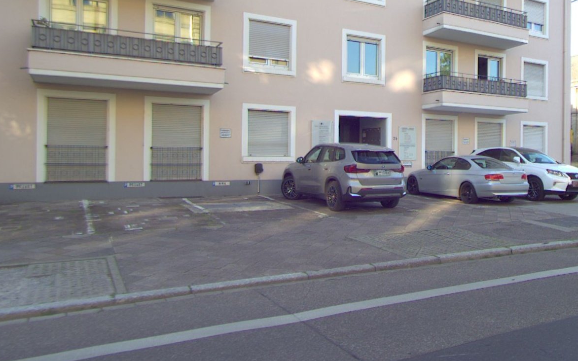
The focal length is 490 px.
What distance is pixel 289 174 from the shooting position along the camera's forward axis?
554 inches

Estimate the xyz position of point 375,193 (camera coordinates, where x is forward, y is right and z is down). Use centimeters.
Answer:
(1149, 208, 31)

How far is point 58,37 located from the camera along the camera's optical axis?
12156 mm

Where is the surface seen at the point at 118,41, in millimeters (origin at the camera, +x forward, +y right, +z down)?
(12633, -4154, -3331)

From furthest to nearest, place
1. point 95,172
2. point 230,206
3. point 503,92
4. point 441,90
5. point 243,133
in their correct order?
point 503,92 > point 441,90 > point 243,133 > point 95,172 > point 230,206

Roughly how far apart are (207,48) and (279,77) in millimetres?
2782

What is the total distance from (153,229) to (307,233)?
8.89 ft

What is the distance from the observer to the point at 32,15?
1271cm

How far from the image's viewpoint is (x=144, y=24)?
13.9 m

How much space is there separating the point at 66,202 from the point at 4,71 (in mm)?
3532

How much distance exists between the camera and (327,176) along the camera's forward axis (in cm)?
1213

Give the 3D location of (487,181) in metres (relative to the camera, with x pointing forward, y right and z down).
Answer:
(12.89, 5.52, 0.05)

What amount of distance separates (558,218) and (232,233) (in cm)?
715

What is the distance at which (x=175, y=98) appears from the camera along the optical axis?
1436 centimetres

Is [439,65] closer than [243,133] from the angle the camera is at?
No

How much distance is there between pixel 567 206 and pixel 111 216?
36.4ft

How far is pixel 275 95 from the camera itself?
15.5 meters

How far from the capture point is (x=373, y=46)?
664 inches

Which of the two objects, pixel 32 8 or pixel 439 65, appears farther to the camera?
pixel 439 65

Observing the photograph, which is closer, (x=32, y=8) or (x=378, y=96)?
(x=32, y=8)

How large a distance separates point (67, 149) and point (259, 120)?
17.0 ft

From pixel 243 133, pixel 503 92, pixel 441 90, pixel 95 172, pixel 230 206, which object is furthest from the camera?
pixel 503 92

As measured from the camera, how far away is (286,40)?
51.0 feet
